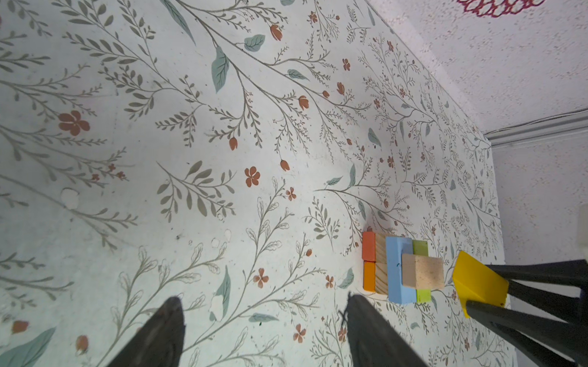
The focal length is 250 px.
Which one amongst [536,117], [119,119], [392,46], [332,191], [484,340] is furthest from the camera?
[536,117]

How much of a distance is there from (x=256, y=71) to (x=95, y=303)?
20.7 centimetres

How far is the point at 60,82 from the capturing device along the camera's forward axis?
13.4 cm

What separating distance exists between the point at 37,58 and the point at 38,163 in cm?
5.9

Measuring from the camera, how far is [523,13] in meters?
0.451

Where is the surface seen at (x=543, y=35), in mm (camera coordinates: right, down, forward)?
(445, -251, 486)

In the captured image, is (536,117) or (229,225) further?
(536,117)

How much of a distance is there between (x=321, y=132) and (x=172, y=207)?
0.578ft

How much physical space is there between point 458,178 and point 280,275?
0.473 metres

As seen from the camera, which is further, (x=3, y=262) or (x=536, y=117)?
(x=536, y=117)

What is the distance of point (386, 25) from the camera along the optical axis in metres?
0.428

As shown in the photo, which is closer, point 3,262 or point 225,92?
point 3,262

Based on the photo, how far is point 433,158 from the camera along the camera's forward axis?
0.475 m

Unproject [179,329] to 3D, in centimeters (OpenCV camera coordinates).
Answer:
(-4.1, 4.9, 8.8)

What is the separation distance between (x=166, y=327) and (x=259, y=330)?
145mm

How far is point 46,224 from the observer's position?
125mm

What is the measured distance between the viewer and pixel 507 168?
751mm

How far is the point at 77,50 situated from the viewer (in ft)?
0.462

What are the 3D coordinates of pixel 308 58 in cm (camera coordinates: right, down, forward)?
(1.5, -13.7, 28.6)

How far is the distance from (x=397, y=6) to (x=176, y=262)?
524 mm

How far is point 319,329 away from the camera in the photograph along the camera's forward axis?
0.811 feet

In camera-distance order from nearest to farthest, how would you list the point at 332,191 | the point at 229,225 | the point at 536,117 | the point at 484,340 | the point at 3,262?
the point at 3,262 → the point at 229,225 → the point at 332,191 → the point at 484,340 → the point at 536,117

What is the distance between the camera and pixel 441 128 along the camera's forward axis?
522 millimetres
